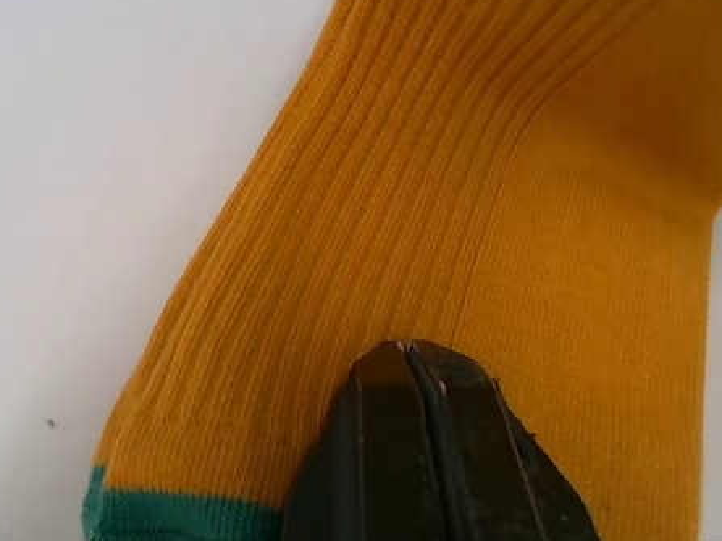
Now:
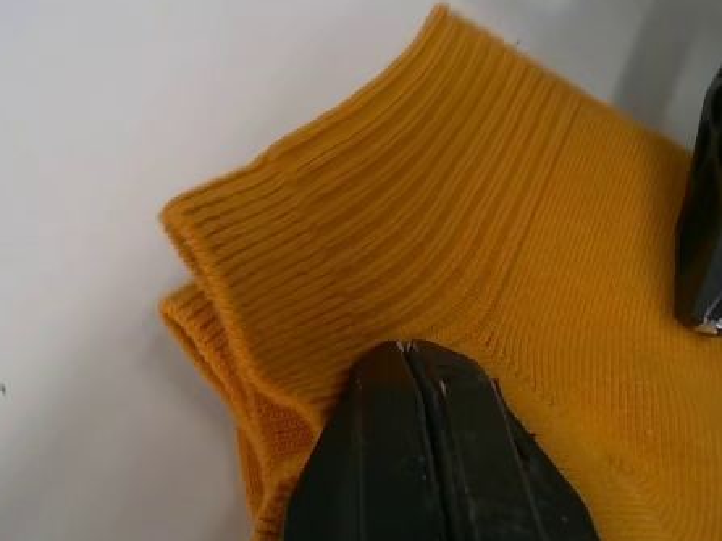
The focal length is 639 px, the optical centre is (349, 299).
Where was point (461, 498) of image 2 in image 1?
on the gripper
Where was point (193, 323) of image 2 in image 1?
moved
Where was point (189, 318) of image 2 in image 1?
moved
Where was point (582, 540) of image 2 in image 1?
on the gripper
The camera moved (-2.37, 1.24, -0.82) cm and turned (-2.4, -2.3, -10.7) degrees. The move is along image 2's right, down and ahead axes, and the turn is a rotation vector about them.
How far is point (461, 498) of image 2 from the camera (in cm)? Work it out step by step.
Match in image 1: it moves with the camera, so can't triangulate
Depth: about 6.1 cm
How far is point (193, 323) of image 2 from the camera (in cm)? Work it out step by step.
Match in image 1: it moved, so can't triangulate
Depth: about 9.1 cm
